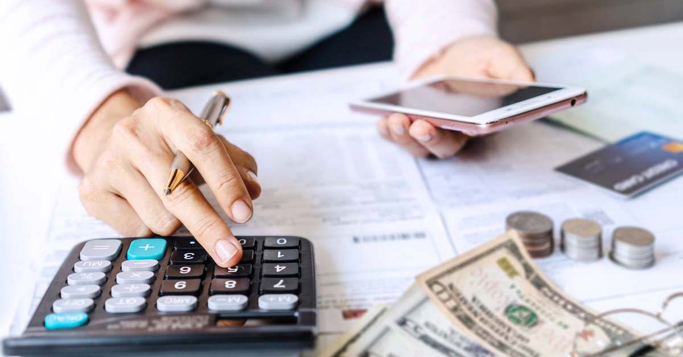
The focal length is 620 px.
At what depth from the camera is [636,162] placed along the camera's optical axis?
21.5 inches

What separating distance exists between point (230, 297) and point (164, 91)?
0.47m

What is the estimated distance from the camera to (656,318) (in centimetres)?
36

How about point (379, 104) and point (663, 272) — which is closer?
point (663, 272)

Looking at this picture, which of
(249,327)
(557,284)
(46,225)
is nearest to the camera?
(249,327)

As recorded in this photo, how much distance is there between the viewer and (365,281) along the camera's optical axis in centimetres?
42

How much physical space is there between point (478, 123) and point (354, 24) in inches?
18.7

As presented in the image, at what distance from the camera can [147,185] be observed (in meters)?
0.44

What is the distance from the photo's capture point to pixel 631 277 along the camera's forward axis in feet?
1.33

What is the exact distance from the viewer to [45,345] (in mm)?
316

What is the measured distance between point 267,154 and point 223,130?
0.25ft

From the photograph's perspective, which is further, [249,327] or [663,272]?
[663,272]

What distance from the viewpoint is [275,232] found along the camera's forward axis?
481 mm

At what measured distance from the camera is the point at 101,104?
556 millimetres

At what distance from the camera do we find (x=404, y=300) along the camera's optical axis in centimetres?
38

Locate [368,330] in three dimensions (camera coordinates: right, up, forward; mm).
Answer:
(16, -89, 363)

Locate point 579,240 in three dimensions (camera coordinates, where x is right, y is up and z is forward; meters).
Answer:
(0.16, -0.04, 0.42)

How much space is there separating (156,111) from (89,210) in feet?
0.33

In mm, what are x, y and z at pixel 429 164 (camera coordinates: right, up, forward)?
(84, 14, 590)

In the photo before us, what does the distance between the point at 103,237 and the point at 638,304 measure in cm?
38

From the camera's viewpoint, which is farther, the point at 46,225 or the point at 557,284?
the point at 46,225

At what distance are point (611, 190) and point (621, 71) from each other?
11.3 inches

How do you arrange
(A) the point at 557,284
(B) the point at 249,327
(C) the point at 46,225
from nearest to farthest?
(B) the point at 249,327, (A) the point at 557,284, (C) the point at 46,225
